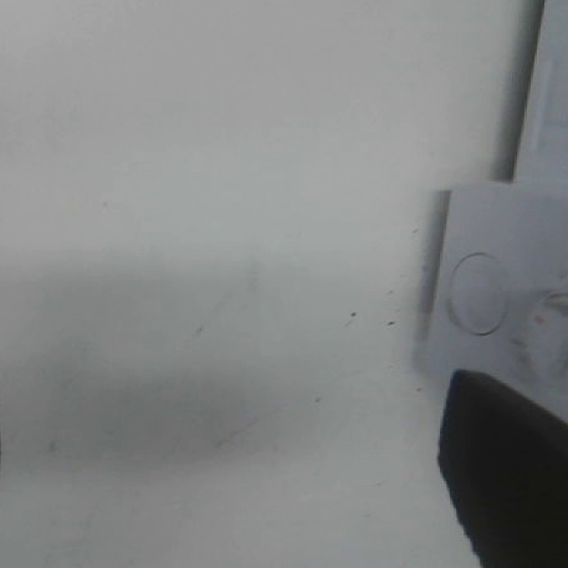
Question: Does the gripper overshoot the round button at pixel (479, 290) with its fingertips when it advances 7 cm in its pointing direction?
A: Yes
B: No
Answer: B

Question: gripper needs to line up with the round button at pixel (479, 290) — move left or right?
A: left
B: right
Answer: B

